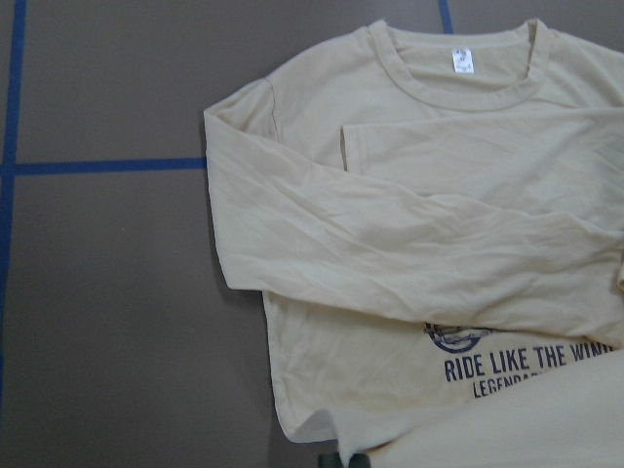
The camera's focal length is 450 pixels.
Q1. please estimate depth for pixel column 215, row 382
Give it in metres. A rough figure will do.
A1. 0.34 metres

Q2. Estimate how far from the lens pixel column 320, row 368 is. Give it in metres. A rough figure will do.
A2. 0.35 metres

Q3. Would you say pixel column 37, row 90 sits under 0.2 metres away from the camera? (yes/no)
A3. No

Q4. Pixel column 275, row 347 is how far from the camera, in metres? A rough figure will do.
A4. 0.35 metres

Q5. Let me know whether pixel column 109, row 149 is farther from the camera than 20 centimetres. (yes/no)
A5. Yes

